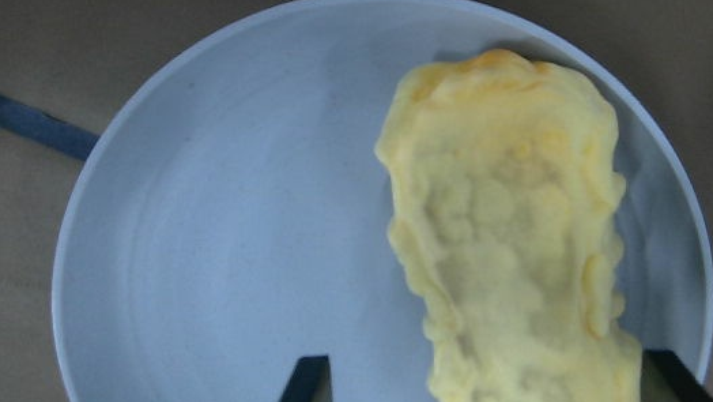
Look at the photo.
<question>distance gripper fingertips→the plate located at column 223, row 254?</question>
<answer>9.7 centimeters.</answer>
